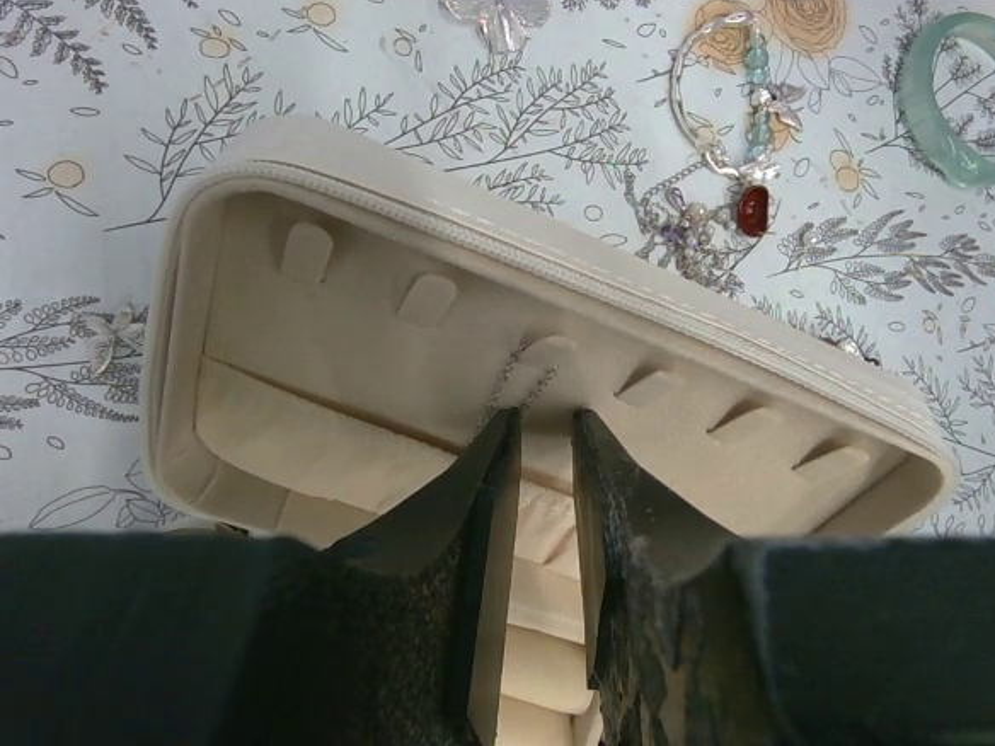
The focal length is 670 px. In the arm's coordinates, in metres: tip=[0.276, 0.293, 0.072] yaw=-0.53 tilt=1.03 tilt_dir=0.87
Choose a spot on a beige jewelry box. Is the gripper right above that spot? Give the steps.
Beige jewelry box: at (358, 304)
Where the gripper would land: (548, 428)
Offset right in the image: about -0.041 m
Offset up in the image: about 0.023 m
Image right, in the arm's axes = (cos(yaw), sin(yaw)) = (cos(-0.53), sin(-0.53)) = (0.863, -0.506)
Image up, in the arm's axes = (-sin(yaw), cos(yaw)) = (0.506, 0.863)
Move = offset right * image right + offset up * image up = -0.041 * (0.863, -0.506) + 0.023 * (0.506, 0.863) = (-0.024, 0.041) m
Goal = tip + move = (0.276, 0.293) + (-0.024, 0.041) = (0.252, 0.334) m
Length of the move = sqrt((-0.024)^2 + 0.041^2) = 0.048 m
Lined up (within 0.02 m)? 0.048 >= 0.02, so no
